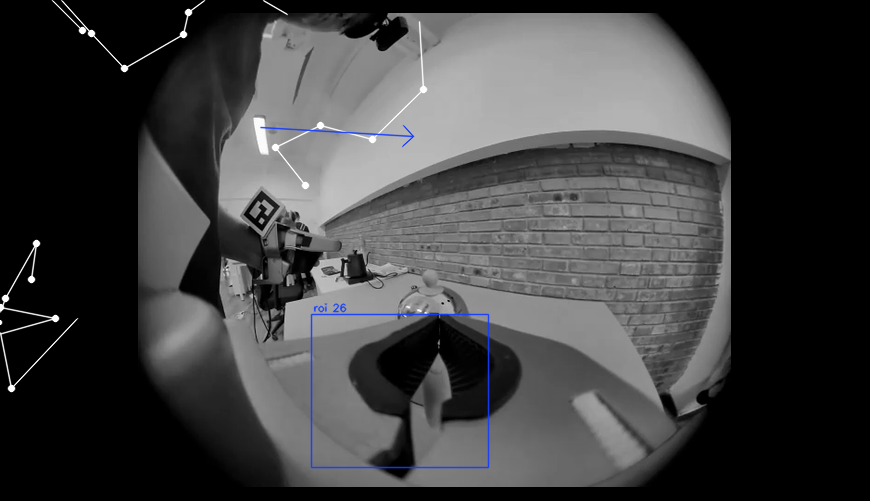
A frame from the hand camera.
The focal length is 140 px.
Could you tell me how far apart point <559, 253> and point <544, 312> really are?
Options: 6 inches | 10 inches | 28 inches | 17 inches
10 inches
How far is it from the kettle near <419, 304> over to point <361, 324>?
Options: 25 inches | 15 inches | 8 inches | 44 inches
15 inches
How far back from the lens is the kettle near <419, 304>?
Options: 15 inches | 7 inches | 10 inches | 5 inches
7 inches
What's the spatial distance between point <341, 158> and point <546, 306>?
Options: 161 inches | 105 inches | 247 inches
105 inches
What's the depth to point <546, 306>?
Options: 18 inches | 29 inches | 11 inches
18 inches
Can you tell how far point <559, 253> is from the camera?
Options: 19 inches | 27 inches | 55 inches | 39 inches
19 inches
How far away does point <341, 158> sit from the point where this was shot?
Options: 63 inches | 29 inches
63 inches
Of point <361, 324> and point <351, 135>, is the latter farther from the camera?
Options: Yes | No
Yes
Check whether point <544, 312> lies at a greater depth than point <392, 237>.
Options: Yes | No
No
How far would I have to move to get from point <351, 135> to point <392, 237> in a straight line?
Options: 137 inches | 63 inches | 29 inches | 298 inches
63 inches
